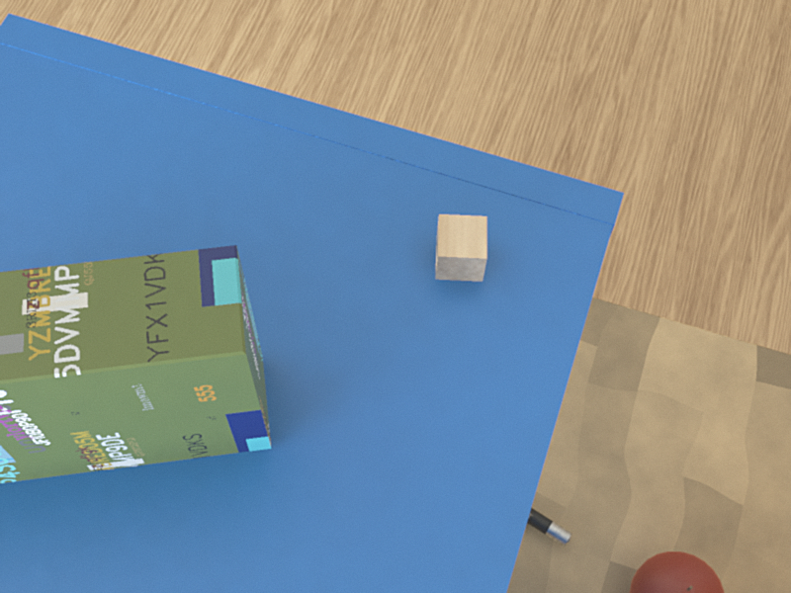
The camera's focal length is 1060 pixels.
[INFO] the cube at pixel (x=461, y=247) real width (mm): 19
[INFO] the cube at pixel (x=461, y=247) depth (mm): 411
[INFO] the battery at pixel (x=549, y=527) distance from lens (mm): 975
